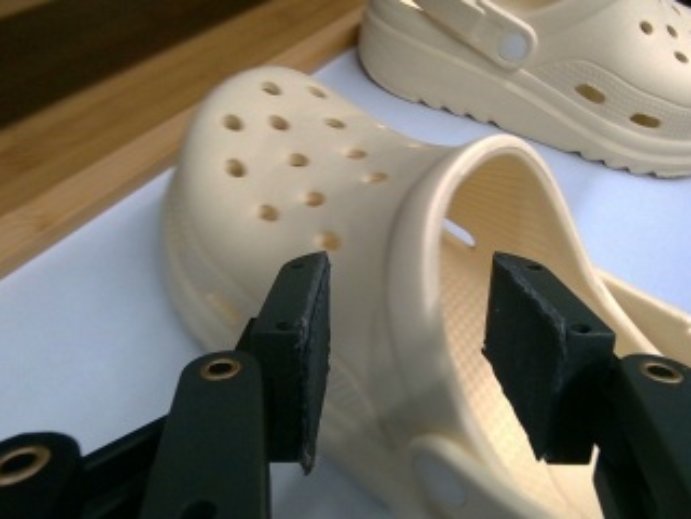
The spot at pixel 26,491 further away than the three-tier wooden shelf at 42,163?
No.
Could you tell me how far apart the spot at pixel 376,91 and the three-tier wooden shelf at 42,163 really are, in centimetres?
The segment joining the spot at pixel 376,91 and the three-tier wooden shelf at 42,163 has a length of 19.4 centimetres.
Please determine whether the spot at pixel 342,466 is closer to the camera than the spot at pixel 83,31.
Yes.
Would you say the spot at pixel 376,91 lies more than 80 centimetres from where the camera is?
No.
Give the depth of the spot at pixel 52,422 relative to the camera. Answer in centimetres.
Measured from the camera, the spot at pixel 52,422 is 17.5 centimetres away.
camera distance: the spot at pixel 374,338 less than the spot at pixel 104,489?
No.
